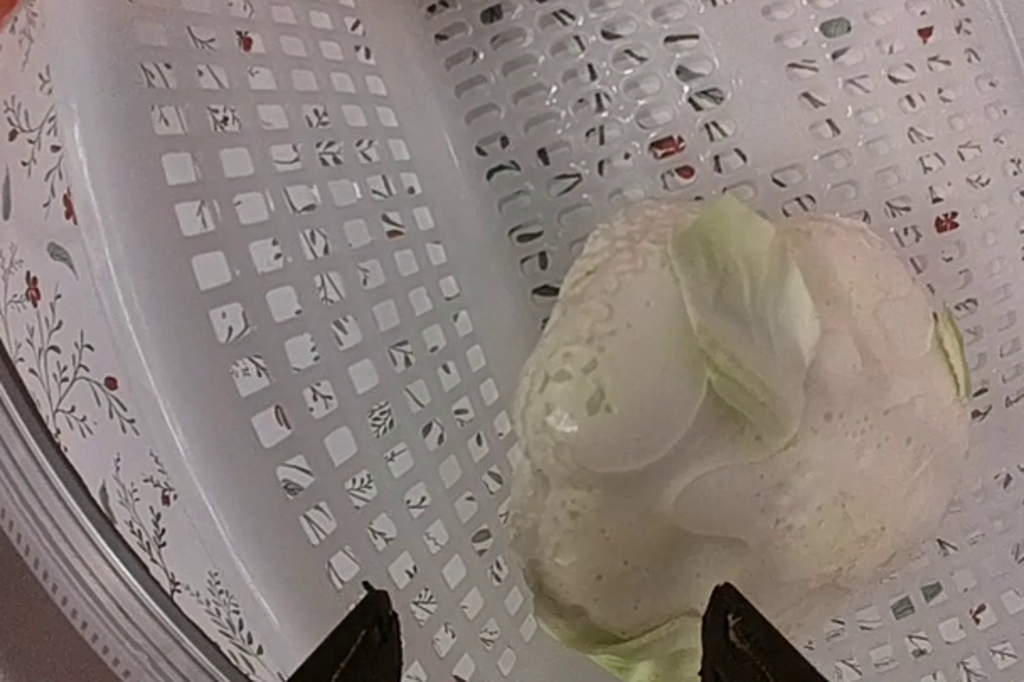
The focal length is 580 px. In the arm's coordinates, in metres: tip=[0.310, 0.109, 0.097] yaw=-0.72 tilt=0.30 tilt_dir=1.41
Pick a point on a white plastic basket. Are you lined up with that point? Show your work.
White plastic basket: at (255, 224)
Spot straight below the gripper: (555, 588)
Error right in the picture ≈ -0.059 m
Error up in the picture ≈ 0.070 m
Picture right, in the arm's axes = (cos(yaw), sin(yaw)) = (cos(-0.72), sin(-0.72)) = (0.752, -0.659)
Picture up, in the arm's axes = (-sin(yaw), cos(yaw)) = (0.659, 0.752)
Move = error right · picture right + error up · picture up = -0.059 · (0.752, -0.659) + 0.070 · (0.659, 0.752) = (0.002, 0.092) m
Goal = tip + move = (0.310, 0.109) + (0.002, 0.092) = (0.312, 0.201) m
Length of the move = √(0.002² + 0.092²) = 0.092 m
Lined up (within 0.02 m)? 0.092 ≥ 0.02, so no
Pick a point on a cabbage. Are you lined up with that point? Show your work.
Cabbage: at (725, 410)
Spot straight below the gripper: (555, 588)
Error right in the picture ≈ 0.030 m
Error up in the picture ≈ 0.036 m
Picture right, in the arm's axes = (cos(yaw), sin(yaw)) = (cos(-0.72), sin(-0.72)) = (0.752, -0.659)
Picture up, in the arm's axes = (-sin(yaw), cos(yaw)) = (0.659, 0.752)
Move = error right · picture right + error up · picture up = 0.030 · (0.752, -0.659) + 0.036 · (0.659, 0.752) = (0.046, 0.007) m
Goal = tip + move = (0.310, 0.109) + (0.046, 0.007) = (0.356, 0.116) m
Length of the move = √(0.046² + 0.007²) = 0.047 m
Lined up (within 0.02 m)? 0.047 ≥ 0.02, so no
